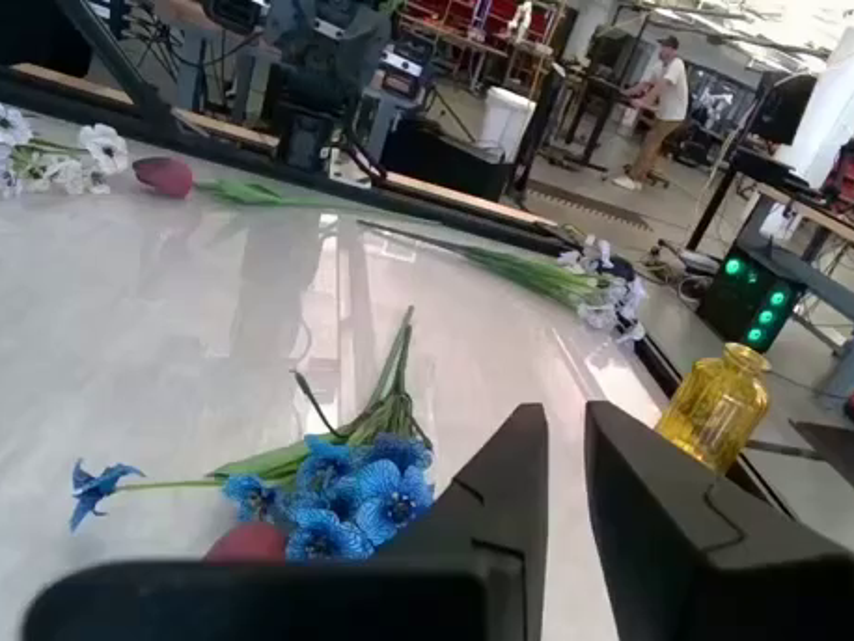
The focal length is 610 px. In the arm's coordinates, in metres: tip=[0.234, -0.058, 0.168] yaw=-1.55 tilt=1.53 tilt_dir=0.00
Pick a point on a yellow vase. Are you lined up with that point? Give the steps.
Yellow vase: pixel (715, 412)
Spot straight below the gripper: below the picture
Error right in the picture ≈ 0.200 m
Error up in the picture ≈ 0.297 m
Picture right, in the arm's axes = (cos(yaw), sin(yaw)) = (cos(-1.55), sin(-1.55)) = (0.021, -1.000)
Picture up, in the arm's axes = (-sin(yaw), cos(yaw)) = (1.000, 0.021)
Move = error right × picture right + error up × picture up = 0.200 × (0.021, -1.000) + 0.297 × (1.000, 0.021) = (0.301, -0.194) m
New position = tip + move = (0.234, -0.058) + (0.301, -0.194) = (0.535, -0.252) m
Distance to move = √(0.301² + (-0.194)²) = 0.358 m
Lined up (within 0.02 m)? 0.358 ≥ 0.02, so no
